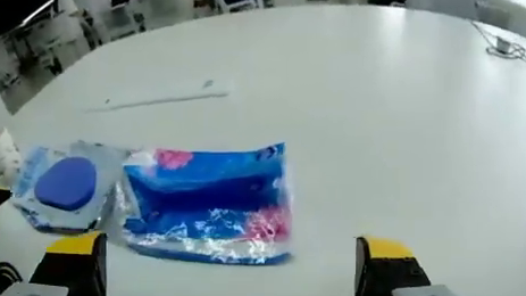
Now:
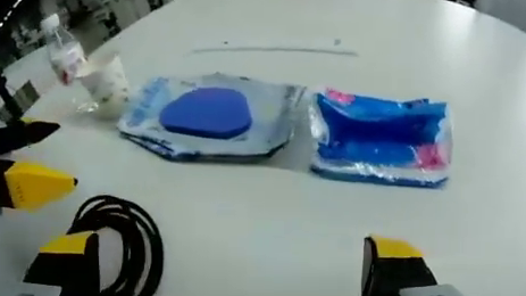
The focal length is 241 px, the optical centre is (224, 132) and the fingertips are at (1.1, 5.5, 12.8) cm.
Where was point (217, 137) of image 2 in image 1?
[65, 209]
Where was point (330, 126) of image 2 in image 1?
[140, 199]
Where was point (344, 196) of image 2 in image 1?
[157, 273]
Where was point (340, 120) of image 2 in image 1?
[151, 192]
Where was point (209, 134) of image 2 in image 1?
[61, 206]
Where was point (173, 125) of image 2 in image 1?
[40, 197]
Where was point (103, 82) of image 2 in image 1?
out of view
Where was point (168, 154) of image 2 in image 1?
[34, 224]
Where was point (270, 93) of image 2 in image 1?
[116, 159]
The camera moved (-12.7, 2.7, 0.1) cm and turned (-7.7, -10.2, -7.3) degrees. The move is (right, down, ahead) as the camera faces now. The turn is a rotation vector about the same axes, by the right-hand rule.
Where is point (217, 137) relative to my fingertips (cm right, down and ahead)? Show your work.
Same point in image 1: (65, 209)
Lens distortion: too large to triangulate
Depth ≈ 23.8 cm
Right of the camera = (x - centre x) × depth / focal length = (217 - 224) × 23.8 / 241 = -0.7 cm
Down from the camera = (y - centre y) × depth / focal length = (137 - 132) × 23.8 / 241 = 0.5 cm
From the fingertips = (right, down, depth) - fingertips = (-0.7, 0.5, 23.8) - (1.1, 5.5, 12.8) = (-1.8, -5.0, 11.0) cm
Between the fingers? no
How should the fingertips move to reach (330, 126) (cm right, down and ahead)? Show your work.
Same point in image 1: (140, 199)
Lens distortion: too large to triangulate
Depth ≈ 19.1 cm
Right of the camera ≈ 8.9 cm
Down from the camera ≈ -0.5 cm
From the fingertips = (right, down, depth) - fingertips = (8.9, -0.5, 19.1) - (1.1, 5.5, 12.8) = (7.8, -6.0, 6.3) cm
Between the fingers? no
